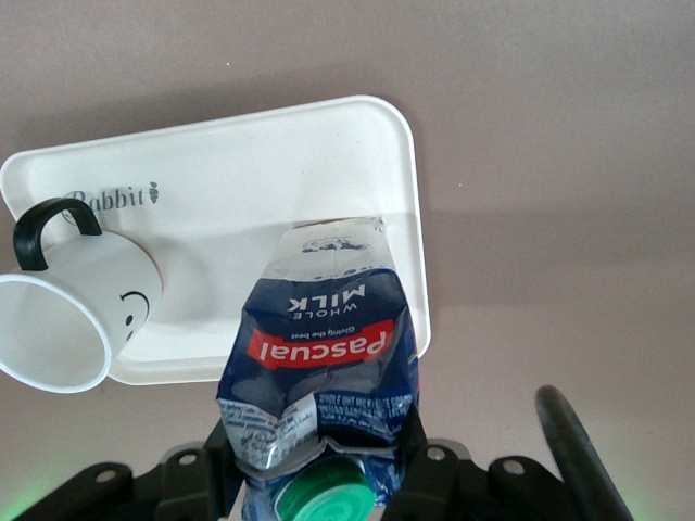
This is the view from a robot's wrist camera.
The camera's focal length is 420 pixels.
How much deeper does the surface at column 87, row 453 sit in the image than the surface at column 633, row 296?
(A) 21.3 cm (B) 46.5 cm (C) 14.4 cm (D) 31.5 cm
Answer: C
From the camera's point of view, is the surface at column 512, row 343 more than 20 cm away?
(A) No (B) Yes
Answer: B
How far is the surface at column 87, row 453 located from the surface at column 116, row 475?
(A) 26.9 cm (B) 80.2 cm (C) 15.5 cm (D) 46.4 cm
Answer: D
